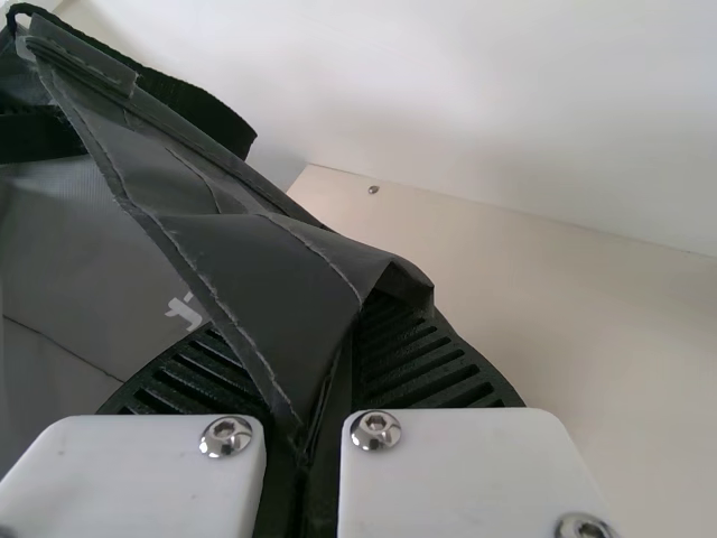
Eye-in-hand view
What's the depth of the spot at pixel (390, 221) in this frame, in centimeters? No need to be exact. 57 cm
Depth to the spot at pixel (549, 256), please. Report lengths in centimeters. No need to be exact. 44 cm
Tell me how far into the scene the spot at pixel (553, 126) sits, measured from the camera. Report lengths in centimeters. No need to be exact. 35 cm
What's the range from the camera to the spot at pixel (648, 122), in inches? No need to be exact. 12 in
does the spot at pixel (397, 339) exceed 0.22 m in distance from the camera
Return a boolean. false
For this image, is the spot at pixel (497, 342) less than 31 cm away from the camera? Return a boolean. false
